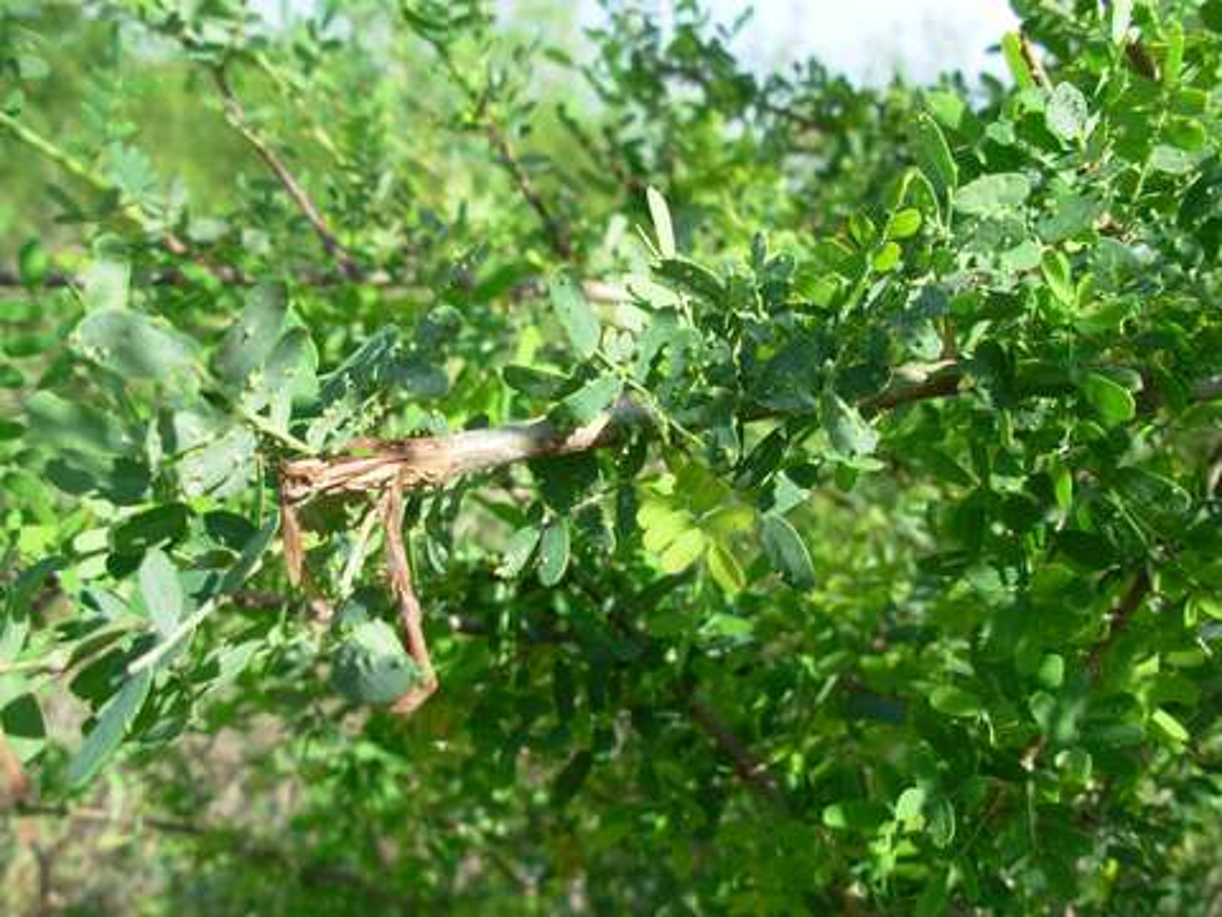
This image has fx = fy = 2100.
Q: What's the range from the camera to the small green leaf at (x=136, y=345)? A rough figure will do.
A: about 14 inches
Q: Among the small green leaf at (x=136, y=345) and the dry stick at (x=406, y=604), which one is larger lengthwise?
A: the dry stick
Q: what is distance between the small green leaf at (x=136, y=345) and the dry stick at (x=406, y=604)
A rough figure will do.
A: about 3 inches
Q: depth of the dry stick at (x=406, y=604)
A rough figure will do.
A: about 15 inches
